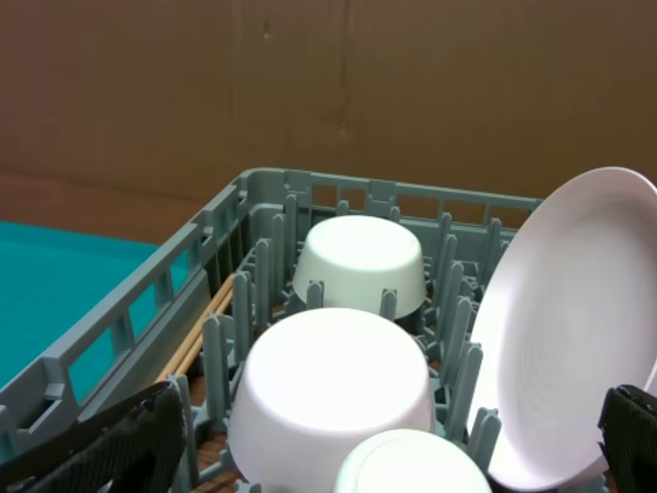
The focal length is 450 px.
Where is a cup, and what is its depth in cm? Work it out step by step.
Location: (334, 385)
Endpoints: (231, 450), (414, 340)
Span in pixels = √((414 - 231)² + (450 - 340)²) = 214 px
Actual span ≈ 11.2 cm
Depth = focal length · actual span / span in pixels = 450 · 11.2 / 214 = 23.6 cm
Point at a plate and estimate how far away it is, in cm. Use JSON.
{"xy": [583, 326], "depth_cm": 25.8}
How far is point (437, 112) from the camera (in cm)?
55.4
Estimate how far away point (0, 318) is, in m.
0.37
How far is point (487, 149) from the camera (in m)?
0.56
